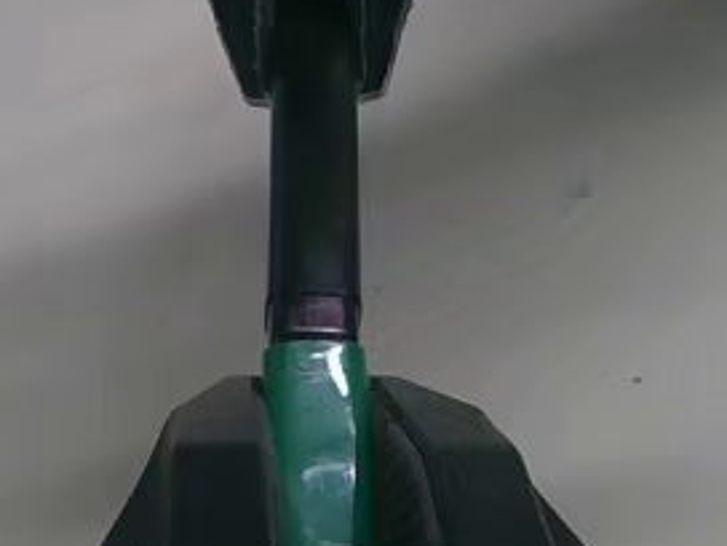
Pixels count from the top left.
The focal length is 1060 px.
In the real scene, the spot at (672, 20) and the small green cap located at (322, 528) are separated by 7 inches, point to point.
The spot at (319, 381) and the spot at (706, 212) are 5 inches apart.
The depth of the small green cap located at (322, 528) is 3 inches.
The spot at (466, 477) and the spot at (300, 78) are 2 inches apart.
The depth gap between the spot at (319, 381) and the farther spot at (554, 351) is 4 inches.
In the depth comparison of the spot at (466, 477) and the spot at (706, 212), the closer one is the spot at (466, 477).
